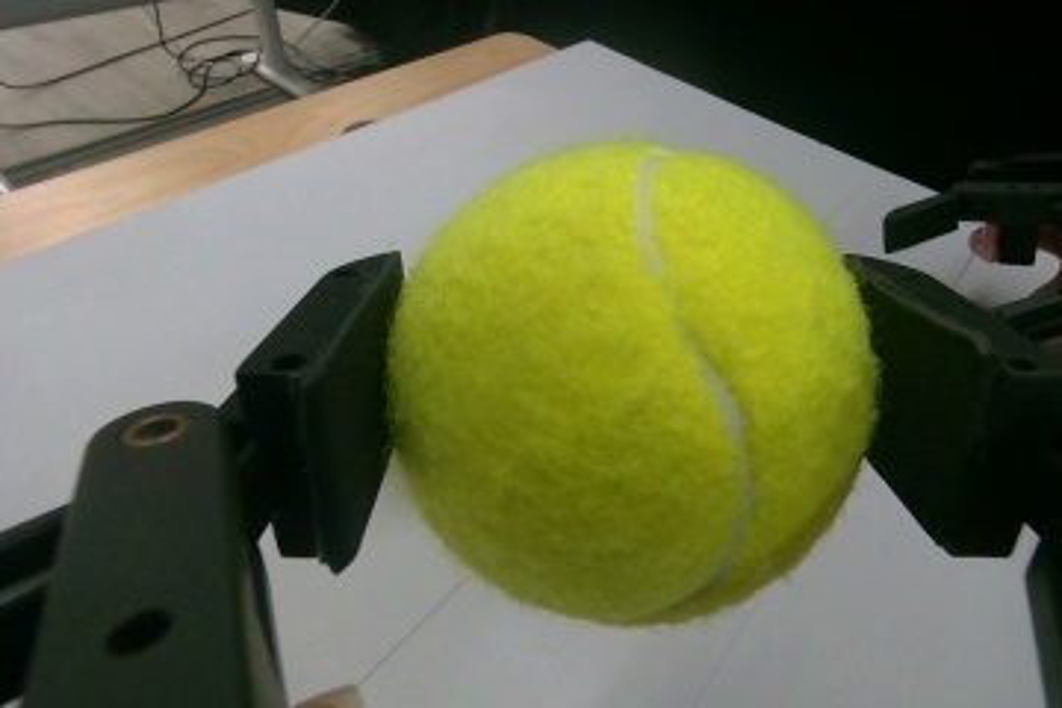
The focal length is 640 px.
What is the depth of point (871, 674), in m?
0.241
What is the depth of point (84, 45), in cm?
192.0
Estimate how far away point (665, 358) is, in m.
0.074
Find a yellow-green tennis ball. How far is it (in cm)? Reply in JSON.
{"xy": [632, 367], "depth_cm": 7.4}
